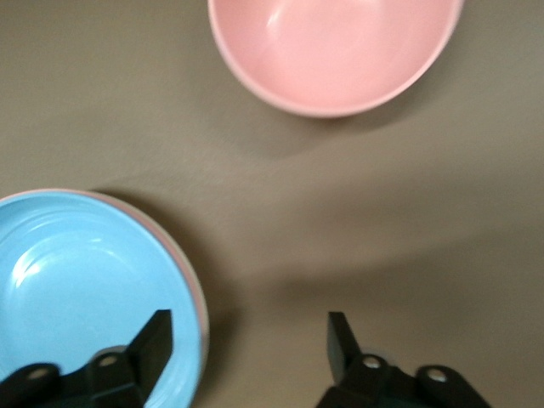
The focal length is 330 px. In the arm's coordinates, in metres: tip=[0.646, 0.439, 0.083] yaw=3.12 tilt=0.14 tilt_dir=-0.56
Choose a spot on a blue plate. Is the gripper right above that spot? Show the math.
Blue plate: pixel (86, 275)
Spot straight below the gripper: (273, 278)
Gap right in the picture ≈ -0.147 m
Gap up in the picture ≈ 0.001 m
Picture right, in the arm's axes = (cos(yaw), sin(yaw)) = (cos(3.12), sin(3.12)) = (-1.000, 0.022)
Picture up, in the arm's axes = (-sin(yaw), cos(yaw)) = (-0.022, -1.000)
Move = gap right × picture right + gap up × picture up = -0.147 × (-1.000, 0.022) + 0.001 × (-0.022, -1.000) = (0.147, -0.004) m
Goal = tip + move = (0.646, 0.439) + (0.147, -0.004) = (0.793, 0.435) m
Length of the move = √(0.147² + (-0.004)²) = 0.147 m
Lined up (within 0.02 m)? 0.147 ≥ 0.02, so no
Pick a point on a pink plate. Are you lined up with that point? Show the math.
Pink plate: pixel (321, 59)
Spot straight below the gripper: (273, 278)
Gap right in the picture ≈ 0.037 m
Gap up in the picture ≈ 0.158 m
Picture right, in the arm's axes = (cos(yaw), sin(yaw)) = (cos(3.12), sin(3.12)) = (-1.000, 0.022)
Picture up, in the arm's axes = (-sin(yaw), cos(yaw)) = (-0.022, -1.000)
Move = gap right × picture right + gap up × picture up = 0.037 × (-1.000, 0.022) + 0.158 × (-0.022, -1.000) = (-0.040, -0.157) m
Goal = tip + move = (0.646, 0.439) + (-0.040, -0.157) = (0.606, 0.282) m
Length of the move = √((-0.040)² + (-0.157)²) = 0.162 m
Lined up (within 0.02 m)? 0.162 ≥ 0.02, so no
